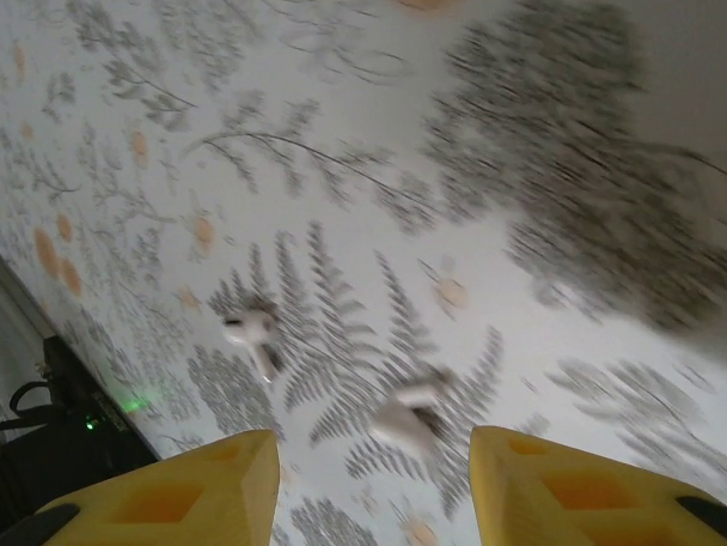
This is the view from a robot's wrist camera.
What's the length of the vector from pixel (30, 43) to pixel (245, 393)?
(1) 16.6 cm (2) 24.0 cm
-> 2
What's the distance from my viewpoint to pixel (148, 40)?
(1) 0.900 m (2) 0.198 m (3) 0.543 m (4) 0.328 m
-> 2
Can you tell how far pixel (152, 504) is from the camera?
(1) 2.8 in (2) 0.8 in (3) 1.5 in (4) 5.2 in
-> 1
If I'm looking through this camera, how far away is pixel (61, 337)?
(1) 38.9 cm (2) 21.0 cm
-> 1
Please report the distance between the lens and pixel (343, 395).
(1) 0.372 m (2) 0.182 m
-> 2
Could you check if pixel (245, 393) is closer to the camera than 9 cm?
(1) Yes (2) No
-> 2
